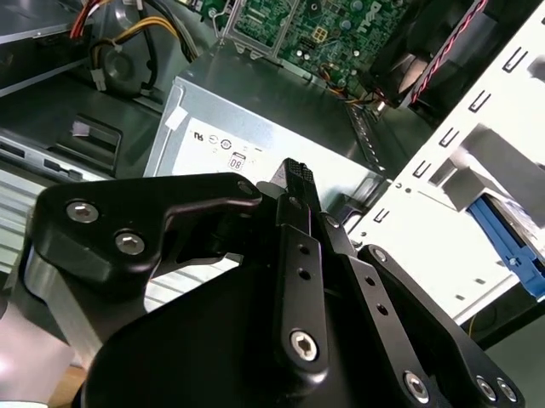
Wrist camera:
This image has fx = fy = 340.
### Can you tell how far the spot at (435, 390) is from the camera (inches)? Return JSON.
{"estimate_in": 2.6}

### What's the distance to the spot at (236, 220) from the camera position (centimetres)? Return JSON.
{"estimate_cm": 10.9}

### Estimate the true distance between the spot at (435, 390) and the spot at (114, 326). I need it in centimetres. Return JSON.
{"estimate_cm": 6.5}

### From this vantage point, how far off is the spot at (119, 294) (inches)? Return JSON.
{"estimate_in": 2.8}

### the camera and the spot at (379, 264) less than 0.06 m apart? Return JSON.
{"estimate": false}

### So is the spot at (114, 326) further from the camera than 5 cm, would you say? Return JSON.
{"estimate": true}

